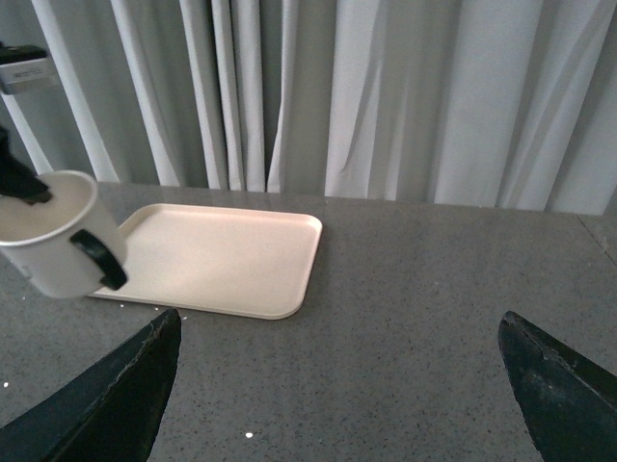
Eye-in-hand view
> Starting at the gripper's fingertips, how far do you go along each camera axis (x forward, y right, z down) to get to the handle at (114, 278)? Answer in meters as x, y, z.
(0.248, -0.186, 0.017)
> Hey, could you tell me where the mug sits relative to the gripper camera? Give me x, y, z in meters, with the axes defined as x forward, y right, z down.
(0.310, -0.199, 0.006)
